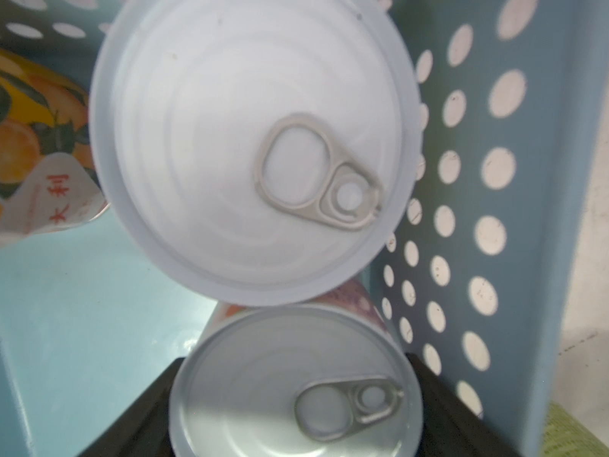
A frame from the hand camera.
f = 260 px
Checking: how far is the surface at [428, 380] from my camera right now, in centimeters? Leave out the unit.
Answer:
7.5
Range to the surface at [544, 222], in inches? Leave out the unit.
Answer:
2.1
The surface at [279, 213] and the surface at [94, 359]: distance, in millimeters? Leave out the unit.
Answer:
142
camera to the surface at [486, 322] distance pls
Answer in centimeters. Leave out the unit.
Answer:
6.7
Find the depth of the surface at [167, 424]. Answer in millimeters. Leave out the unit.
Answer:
65
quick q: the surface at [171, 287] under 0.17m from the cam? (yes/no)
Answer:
yes
